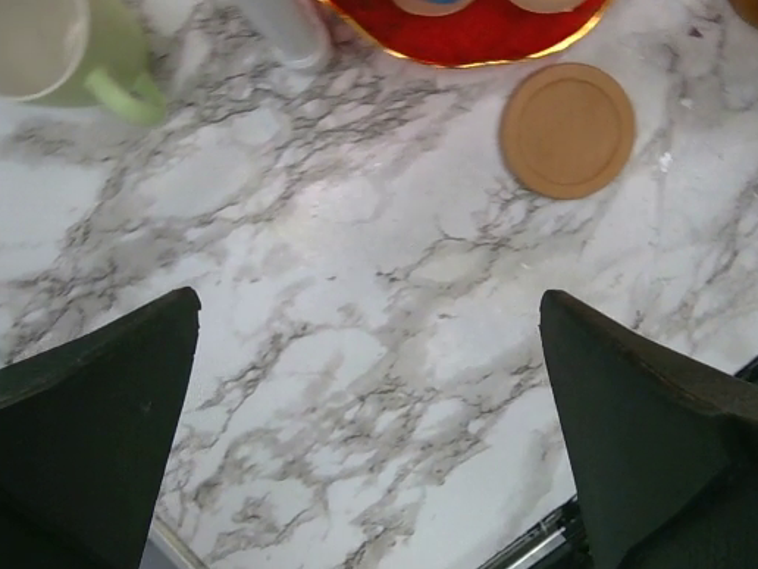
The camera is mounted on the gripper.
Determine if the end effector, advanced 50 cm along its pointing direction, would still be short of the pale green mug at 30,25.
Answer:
no
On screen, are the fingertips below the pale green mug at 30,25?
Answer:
yes
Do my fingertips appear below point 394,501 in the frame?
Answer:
no
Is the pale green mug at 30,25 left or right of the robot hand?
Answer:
left
